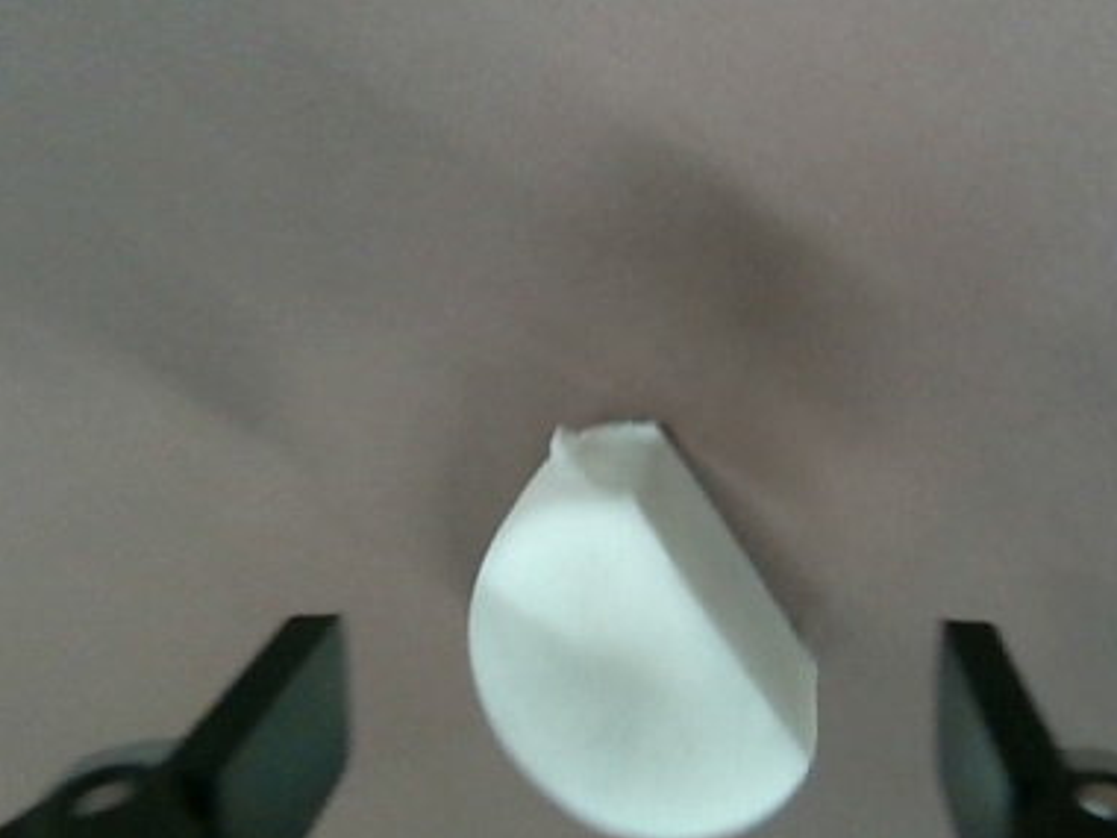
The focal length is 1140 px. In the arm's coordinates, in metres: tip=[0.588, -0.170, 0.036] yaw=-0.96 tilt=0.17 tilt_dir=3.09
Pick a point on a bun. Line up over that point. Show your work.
Bun: pixel (639, 663)
Spot straight below the gripper: (644, 683)
Offset right in the image ~ 0.000 m
Offset up in the image ~ 0.003 m
Image right, in the arm's axes = (cos(yaw), sin(yaw)) = (cos(-0.96), sin(-0.96)) = (0.574, -0.819)
Image up, in the arm's axes = (-sin(yaw), cos(yaw)) = (0.819, 0.574)
Move = offset right * image right + offset up * image up = 0.000 * (0.574, -0.819) + 0.003 * (0.819, 0.574) = (0.002, 0.002) m
Target = tip + move = (0.588, -0.170) + (0.002, 0.002) = (0.590, -0.168) m
Distance to move = sqrt(0.002**2 + 0.002**2) = 0.003 m
Lined up before the move (within 0.02 m)? 0.003 < 0.02, so yes
